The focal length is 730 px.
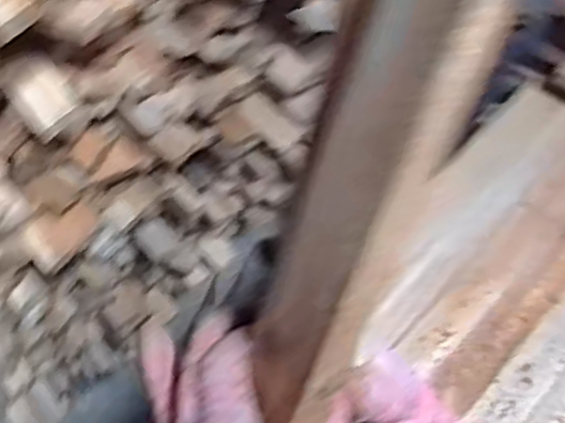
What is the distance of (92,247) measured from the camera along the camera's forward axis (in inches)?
36.94

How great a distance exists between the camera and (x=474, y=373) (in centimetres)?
72.2

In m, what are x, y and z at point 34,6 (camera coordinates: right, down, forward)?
(-0.195, -0.162, 0.552)

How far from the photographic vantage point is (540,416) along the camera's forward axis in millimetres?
704

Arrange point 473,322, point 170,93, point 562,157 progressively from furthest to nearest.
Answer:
point 562,157, point 170,93, point 473,322

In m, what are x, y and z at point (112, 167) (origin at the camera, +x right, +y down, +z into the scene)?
(-0.208, -0.055, 0.877)

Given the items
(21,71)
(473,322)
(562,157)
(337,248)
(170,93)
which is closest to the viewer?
(337,248)

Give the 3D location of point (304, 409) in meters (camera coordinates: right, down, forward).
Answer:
(0.009, 0.091, 0.342)

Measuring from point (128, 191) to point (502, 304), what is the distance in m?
0.451

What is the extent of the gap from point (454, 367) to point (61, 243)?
45.8 centimetres

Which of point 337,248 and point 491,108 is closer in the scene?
point 337,248

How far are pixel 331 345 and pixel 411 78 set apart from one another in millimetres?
122

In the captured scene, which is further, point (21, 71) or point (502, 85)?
point (502, 85)

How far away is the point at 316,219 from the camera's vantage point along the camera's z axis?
0.328 m

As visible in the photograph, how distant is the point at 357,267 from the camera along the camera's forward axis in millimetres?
317

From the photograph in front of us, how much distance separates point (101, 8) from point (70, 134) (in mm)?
172

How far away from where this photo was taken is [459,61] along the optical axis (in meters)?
0.284

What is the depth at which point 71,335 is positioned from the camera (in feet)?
3.589

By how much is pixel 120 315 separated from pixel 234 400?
0.831 metres

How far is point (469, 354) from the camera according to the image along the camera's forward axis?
2.406 ft

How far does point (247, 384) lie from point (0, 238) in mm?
541

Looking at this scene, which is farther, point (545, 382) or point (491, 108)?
point (491, 108)

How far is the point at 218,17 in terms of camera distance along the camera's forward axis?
0.806 metres
